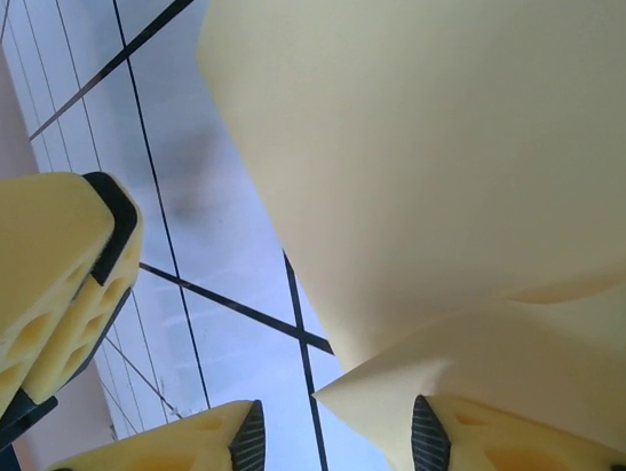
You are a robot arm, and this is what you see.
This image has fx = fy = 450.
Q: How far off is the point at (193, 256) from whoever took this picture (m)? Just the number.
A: 0.188
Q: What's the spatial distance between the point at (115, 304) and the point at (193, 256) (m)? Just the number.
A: 0.059
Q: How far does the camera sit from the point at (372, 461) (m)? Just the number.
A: 0.118
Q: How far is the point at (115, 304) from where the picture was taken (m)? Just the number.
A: 0.131
